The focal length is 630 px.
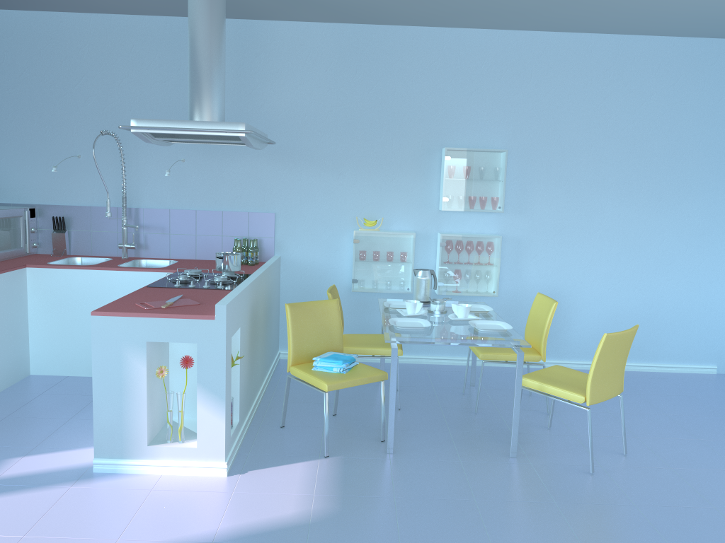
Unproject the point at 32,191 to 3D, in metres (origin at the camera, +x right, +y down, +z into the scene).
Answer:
(-2.45, -0.60, 4.67)

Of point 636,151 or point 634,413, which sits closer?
point 634,413

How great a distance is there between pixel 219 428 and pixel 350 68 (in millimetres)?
2829

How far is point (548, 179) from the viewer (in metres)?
4.67

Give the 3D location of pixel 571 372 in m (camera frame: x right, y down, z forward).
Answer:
(1.14, 0.55, 3.42)

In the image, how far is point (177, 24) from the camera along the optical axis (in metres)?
4.51

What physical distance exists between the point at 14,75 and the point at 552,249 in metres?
4.16

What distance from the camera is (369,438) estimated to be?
133 inches

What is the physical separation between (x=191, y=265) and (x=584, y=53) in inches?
126

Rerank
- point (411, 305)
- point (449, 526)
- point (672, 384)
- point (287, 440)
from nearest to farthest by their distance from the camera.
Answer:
point (449, 526)
point (287, 440)
point (411, 305)
point (672, 384)

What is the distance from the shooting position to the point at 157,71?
4.55 metres

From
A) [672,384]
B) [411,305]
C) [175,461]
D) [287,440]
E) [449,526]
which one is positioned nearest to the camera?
[449,526]

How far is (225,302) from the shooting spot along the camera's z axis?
2838 millimetres

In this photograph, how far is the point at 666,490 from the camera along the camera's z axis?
2.91 m

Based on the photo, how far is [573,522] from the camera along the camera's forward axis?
2.60 metres

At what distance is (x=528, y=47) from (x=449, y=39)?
579 millimetres

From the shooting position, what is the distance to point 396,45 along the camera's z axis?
454 cm

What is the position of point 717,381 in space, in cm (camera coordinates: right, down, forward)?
(264, 82, 468)

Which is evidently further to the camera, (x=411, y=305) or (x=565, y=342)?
(x=565, y=342)

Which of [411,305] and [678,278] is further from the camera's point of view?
[678,278]

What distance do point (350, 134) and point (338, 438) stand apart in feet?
7.47

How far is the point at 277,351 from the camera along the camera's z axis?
15.5 feet

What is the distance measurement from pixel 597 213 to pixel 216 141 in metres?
2.87
